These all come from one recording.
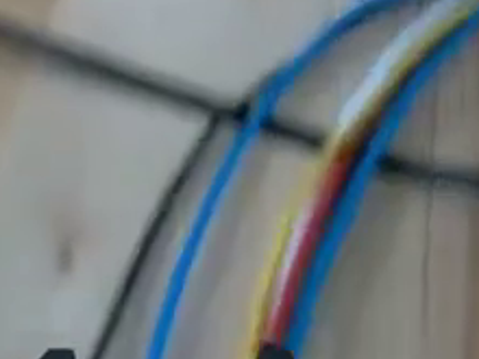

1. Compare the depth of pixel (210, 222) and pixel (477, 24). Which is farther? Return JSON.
{"estimate": "pixel (477, 24)"}
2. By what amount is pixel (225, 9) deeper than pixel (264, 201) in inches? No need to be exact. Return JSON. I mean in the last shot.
{"estimate_in": 1}
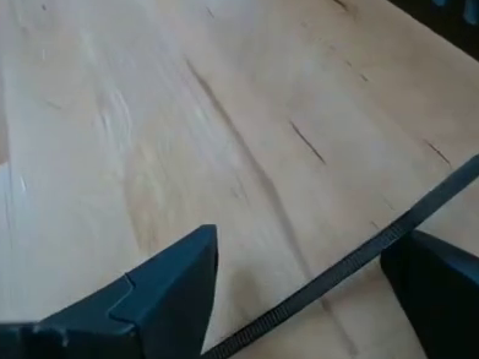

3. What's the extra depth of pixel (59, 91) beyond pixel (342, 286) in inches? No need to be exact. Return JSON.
{"estimate_in": 3}
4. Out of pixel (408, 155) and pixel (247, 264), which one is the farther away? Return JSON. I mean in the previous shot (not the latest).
{"estimate": "pixel (408, 155)"}
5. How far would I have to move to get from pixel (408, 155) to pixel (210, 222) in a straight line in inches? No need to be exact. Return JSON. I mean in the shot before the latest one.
{"estimate_in": 2}
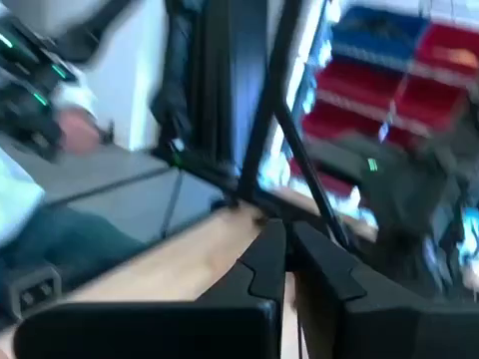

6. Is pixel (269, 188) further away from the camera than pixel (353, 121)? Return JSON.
{"estimate": false}
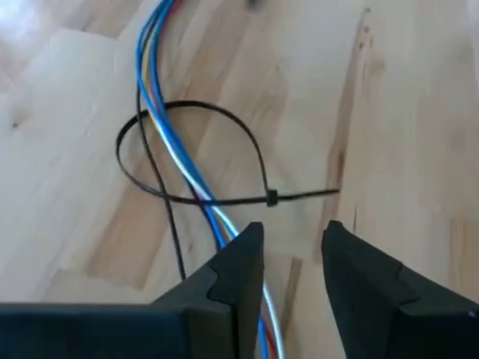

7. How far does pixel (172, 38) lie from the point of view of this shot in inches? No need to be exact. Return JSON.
{"estimate_in": 10}
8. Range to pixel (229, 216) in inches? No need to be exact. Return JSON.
{"estimate_in": 7}
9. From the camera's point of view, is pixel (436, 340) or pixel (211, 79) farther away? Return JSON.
{"estimate": "pixel (211, 79)"}
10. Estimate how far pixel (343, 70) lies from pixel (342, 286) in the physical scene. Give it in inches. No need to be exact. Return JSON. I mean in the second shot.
{"estimate_in": 3}
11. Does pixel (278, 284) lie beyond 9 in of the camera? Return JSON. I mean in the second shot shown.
{"estimate": false}
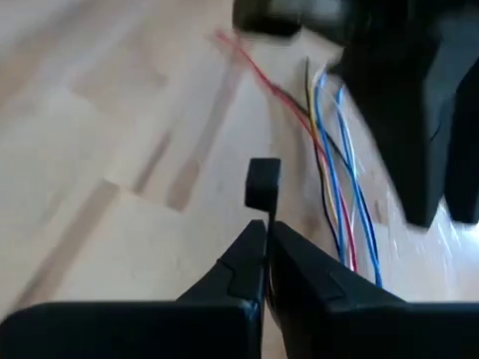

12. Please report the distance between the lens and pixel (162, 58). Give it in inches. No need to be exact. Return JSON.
{"estimate_in": 9}
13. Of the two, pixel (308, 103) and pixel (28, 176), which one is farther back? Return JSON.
{"estimate": "pixel (308, 103)"}
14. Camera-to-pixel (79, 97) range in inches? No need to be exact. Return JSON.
{"estimate_in": 7}
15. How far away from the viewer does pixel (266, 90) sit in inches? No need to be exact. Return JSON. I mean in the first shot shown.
{"estimate_in": 7}
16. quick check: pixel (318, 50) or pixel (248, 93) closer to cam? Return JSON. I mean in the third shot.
{"estimate": "pixel (318, 50)"}
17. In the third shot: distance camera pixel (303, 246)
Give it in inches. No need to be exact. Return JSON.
{"estimate_in": 3}
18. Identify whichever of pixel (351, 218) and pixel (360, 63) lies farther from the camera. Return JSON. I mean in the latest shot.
{"estimate": "pixel (351, 218)"}
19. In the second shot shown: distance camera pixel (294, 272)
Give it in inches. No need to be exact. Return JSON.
{"estimate_in": 4}
